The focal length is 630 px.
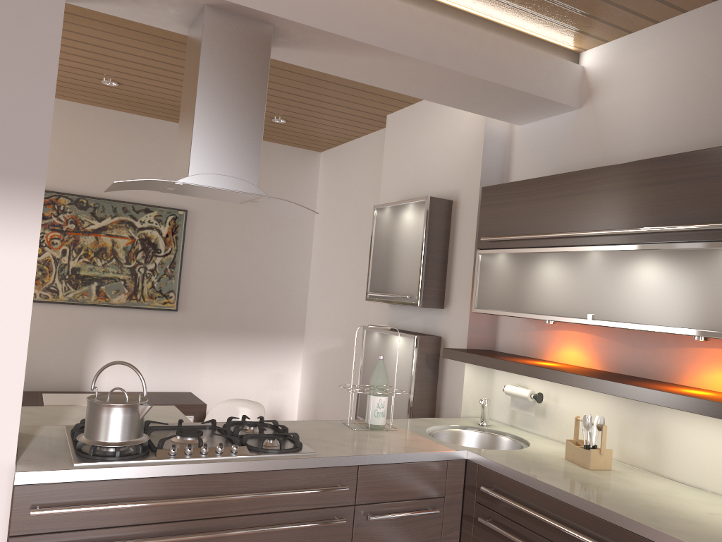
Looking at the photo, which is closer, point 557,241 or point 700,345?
point 700,345

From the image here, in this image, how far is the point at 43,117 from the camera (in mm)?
1847

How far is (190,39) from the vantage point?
232 cm

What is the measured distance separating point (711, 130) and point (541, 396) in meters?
1.30

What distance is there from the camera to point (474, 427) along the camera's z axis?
9.84 feet

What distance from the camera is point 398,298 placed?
3545 millimetres

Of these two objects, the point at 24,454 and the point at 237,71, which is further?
the point at 237,71

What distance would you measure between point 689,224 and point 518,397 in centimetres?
123

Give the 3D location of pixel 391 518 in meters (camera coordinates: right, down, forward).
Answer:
(0.11, 0.91, 2.30)

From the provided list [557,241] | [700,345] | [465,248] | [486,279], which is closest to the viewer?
[700,345]

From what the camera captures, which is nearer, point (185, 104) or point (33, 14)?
point (33, 14)

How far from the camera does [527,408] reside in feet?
9.64

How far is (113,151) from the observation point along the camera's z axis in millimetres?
4689

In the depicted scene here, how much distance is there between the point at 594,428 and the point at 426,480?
26.8 inches

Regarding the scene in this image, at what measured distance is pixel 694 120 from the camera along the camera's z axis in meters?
2.38

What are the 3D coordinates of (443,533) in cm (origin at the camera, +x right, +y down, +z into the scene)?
(32, 103, 245)

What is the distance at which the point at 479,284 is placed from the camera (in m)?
2.93

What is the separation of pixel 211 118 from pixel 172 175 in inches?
114

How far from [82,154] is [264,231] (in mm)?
1499

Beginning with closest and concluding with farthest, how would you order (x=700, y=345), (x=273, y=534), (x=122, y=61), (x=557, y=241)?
(x=273, y=534)
(x=700, y=345)
(x=557, y=241)
(x=122, y=61)

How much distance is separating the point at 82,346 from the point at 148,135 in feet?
5.46

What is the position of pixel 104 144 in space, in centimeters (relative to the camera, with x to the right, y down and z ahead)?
(-191, -94, 466)

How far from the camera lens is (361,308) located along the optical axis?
457 centimetres
